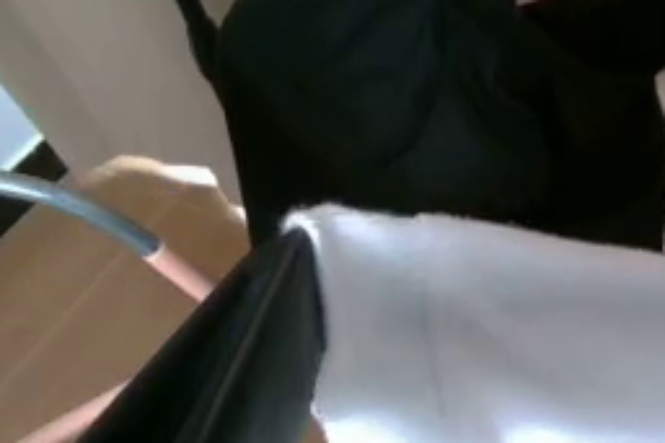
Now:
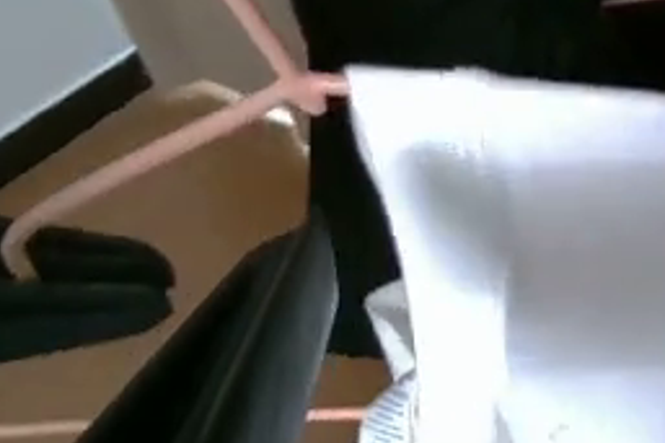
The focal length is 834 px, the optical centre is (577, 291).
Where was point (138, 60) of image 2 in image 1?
[48, 148]
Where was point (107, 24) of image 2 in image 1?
[8, 117]
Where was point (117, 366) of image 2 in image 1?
out of view
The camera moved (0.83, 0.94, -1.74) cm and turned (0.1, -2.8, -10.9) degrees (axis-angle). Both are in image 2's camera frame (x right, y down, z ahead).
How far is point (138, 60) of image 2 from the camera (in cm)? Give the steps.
Same point in image 1: (48, 148)
Lens distortion: too large to triangulate
Depth ≈ 156.7 cm
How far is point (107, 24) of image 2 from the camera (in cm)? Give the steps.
Same point in image 1: (8, 117)
Lens distortion: too large to triangulate
Depth ≈ 148.5 cm
